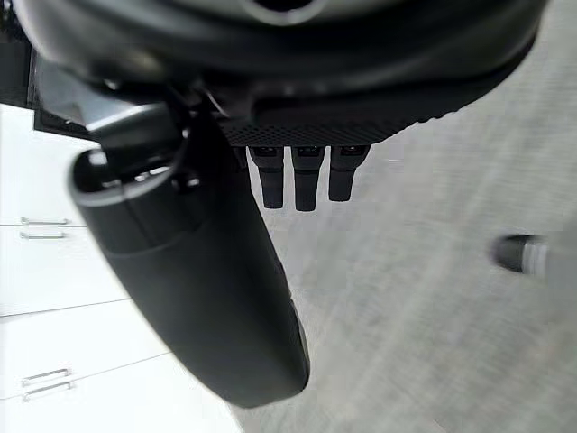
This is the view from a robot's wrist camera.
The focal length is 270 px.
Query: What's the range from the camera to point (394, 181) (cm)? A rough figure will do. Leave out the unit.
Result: 63
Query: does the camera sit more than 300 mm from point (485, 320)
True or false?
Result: true
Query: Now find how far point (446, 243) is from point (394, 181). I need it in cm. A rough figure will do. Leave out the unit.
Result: 18
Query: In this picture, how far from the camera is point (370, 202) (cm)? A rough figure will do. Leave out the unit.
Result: 67
